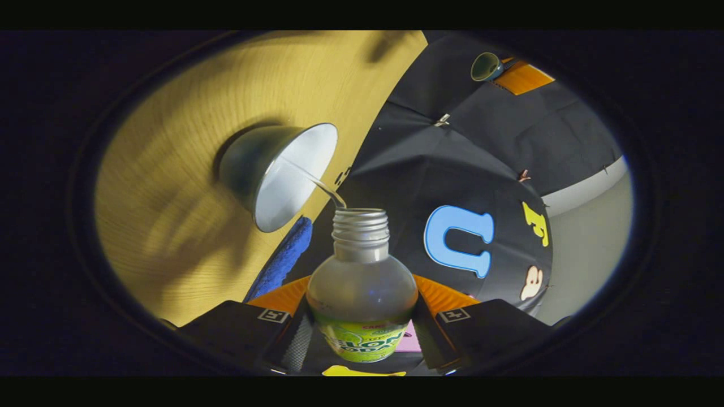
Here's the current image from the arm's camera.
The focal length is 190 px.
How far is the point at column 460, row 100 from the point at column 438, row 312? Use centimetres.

79.9 cm

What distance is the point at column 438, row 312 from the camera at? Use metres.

0.070 m

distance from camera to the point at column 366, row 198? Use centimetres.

61.6 cm

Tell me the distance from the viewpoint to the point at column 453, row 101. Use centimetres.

52.7 cm

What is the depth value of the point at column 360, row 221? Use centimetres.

8.2 cm

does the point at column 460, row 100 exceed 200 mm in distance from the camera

Yes

